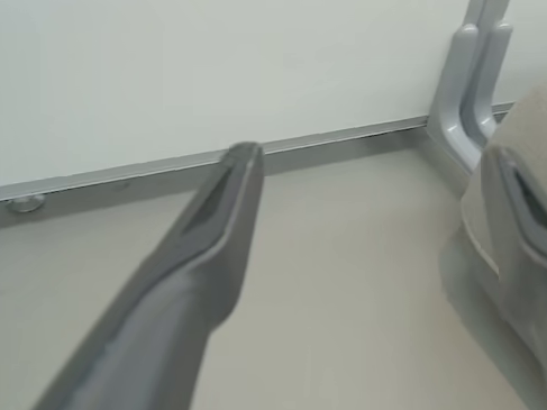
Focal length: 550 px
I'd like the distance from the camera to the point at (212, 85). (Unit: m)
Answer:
around 0.625 metres
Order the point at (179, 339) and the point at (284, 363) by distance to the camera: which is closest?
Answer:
the point at (179, 339)
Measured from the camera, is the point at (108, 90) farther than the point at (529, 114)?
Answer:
yes
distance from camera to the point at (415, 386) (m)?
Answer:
around 0.580 metres
